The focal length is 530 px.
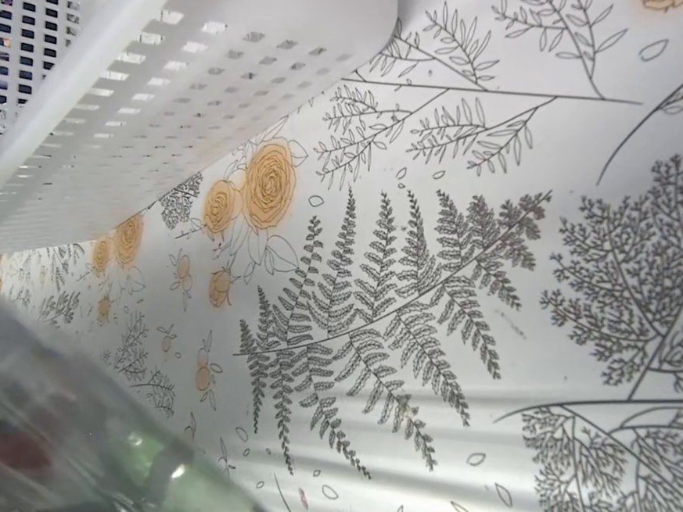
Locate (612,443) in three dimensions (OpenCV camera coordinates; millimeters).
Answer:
(71, 46, 135)

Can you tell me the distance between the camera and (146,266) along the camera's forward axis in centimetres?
32.8

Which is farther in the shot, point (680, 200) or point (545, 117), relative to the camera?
point (545, 117)

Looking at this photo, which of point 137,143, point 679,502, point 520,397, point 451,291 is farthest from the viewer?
point 137,143

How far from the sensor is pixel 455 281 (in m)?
0.17

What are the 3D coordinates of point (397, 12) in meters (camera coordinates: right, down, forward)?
(0.021, -0.083, 0.190)

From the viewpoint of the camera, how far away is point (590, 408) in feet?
0.46

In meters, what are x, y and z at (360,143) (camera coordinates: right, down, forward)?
(0.008, -0.042, 0.210)

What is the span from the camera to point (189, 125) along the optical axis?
210mm

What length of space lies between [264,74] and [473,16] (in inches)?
2.94

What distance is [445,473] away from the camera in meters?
0.17

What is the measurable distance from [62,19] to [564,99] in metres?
0.39

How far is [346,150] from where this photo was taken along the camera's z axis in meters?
0.22

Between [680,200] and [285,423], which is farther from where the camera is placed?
[285,423]

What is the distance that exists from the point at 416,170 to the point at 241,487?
154mm

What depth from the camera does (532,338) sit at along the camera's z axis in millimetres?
153

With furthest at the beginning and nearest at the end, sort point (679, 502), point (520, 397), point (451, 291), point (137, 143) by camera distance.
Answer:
point (137, 143)
point (451, 291)
point (520, 397)
point (679, 502)

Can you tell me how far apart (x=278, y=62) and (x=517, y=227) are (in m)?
0.10

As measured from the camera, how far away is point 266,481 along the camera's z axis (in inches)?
9.03

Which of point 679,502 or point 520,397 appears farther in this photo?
point 520,397

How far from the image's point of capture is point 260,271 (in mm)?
247

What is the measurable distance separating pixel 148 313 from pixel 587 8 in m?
0.27
